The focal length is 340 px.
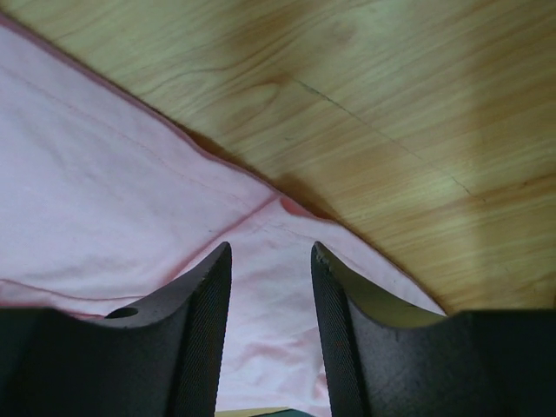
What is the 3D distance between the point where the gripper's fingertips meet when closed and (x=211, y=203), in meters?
0.049

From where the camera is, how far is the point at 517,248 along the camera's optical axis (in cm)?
20.9

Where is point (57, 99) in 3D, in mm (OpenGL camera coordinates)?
(-89, 44, -137)

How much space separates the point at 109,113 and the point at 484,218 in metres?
0.202

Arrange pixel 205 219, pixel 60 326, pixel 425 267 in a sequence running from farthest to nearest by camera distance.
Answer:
pixel 425 267, pixel 205 219, pixel 60 326

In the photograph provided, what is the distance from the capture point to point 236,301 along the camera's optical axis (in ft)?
0.798

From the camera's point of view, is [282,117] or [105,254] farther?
[105,254]

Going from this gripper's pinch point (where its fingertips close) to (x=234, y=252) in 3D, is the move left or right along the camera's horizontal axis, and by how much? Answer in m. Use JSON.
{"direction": "left", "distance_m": 0.023}

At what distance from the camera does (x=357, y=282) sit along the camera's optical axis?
0.327 ft

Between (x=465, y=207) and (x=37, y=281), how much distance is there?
27.1cm

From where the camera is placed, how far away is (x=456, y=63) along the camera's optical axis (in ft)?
0.432

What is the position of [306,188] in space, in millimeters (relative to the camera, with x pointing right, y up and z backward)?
(17, 9, -174)

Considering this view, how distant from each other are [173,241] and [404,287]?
156 mm

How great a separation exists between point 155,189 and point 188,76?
62 mm

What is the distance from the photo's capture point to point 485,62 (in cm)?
13.1

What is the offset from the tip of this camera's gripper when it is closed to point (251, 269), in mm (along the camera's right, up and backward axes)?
(-14, -20, -69)

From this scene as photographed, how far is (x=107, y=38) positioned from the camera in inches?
4.87

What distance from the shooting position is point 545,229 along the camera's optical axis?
198 mm

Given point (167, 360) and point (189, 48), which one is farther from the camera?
point (189, 48)

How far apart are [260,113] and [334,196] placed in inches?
2.40

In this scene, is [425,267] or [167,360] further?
[425,267]

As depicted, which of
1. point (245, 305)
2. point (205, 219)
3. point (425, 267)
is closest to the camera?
point (205, 219)

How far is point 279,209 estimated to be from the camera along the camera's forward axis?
0.555 feet

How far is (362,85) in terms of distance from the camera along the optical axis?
138 millimetres

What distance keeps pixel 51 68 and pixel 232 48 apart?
70mm

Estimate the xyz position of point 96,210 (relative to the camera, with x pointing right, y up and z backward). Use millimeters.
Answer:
(-95, -2, -180)

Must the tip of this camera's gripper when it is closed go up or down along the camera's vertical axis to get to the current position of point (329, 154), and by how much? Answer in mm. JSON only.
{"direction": "up", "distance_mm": 45}
